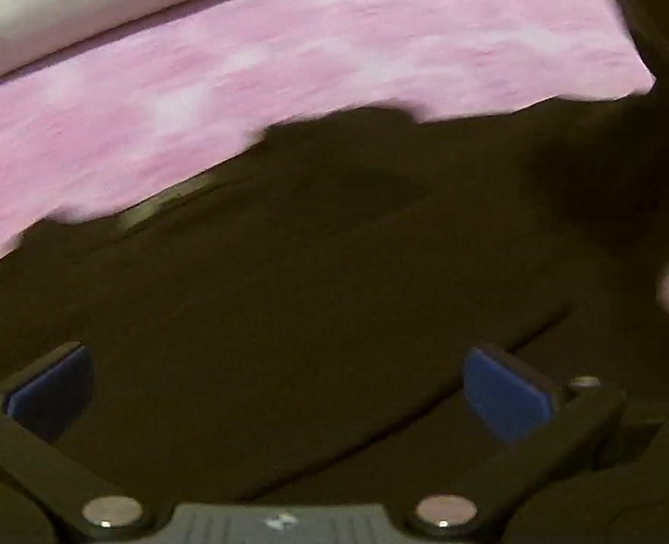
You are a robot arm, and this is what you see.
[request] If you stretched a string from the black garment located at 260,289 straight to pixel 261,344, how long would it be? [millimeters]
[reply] Measured point to point, the black garment located at 260,289 and pixel 261,344 are 34 mm apart.
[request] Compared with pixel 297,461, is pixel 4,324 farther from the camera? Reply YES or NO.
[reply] YES
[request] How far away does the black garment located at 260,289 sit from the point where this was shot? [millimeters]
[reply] The camera is separated from the black garment located at 260,289 by 309 mm.
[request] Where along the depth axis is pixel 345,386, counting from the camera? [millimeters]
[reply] The camera is separated from pixel 345,386 by 273 mm.
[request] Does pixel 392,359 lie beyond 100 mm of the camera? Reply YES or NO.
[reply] YES
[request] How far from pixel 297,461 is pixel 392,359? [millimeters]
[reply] distance from pixel 392,359 to pixel 297,461 is roughly 69 mm
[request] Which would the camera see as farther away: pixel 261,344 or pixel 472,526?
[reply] As for pixel 261,344 and pixel 472,526, the farther away is pixel 261,344.
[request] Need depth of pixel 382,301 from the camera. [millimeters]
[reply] The depth of pixel 382,301 is 300 mm.
